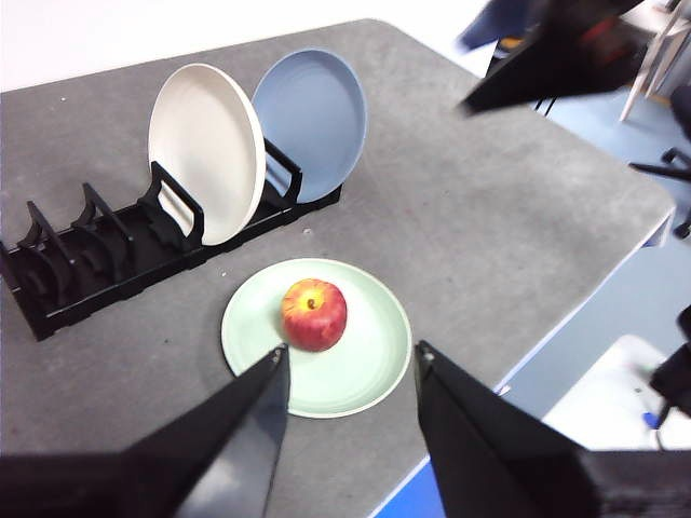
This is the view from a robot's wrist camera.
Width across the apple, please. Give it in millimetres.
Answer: Around 68 mm
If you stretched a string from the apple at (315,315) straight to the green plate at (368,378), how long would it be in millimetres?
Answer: Around 91 mm
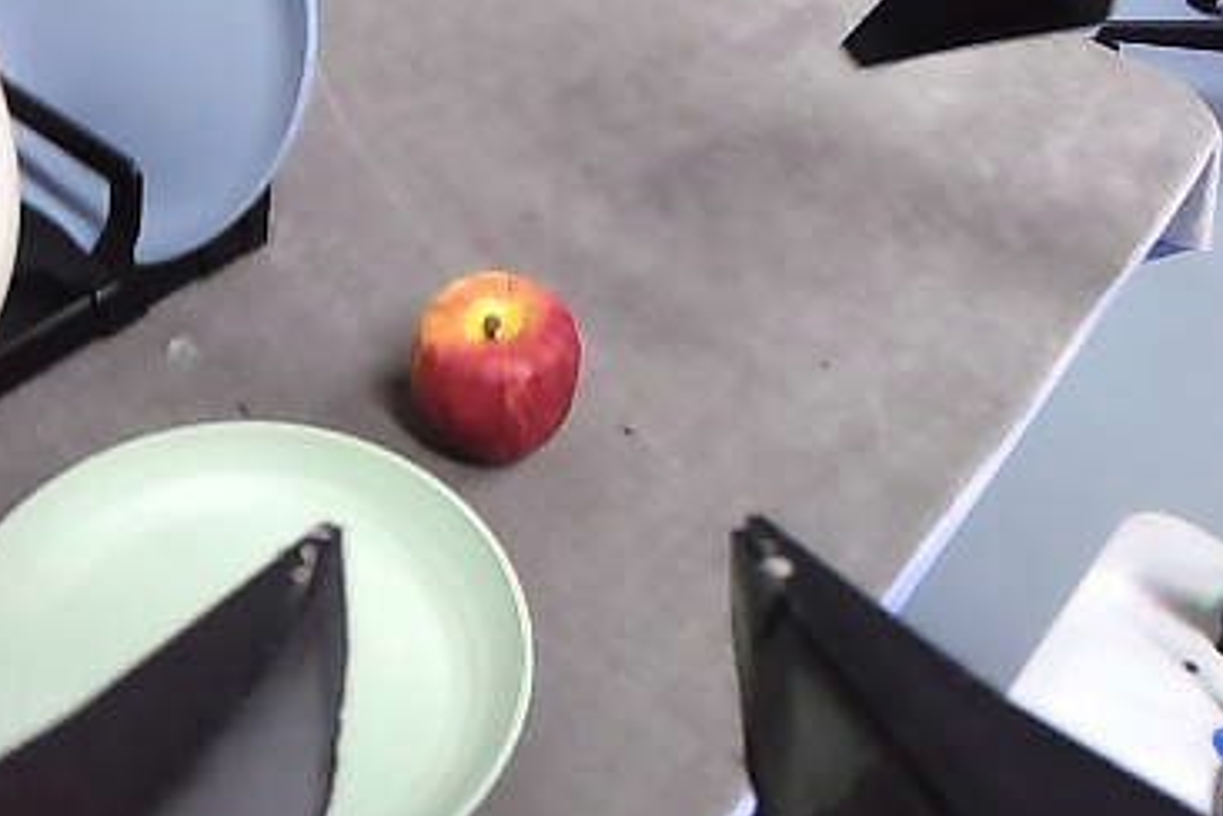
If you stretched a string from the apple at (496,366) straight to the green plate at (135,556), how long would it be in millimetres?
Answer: Around 154 mm
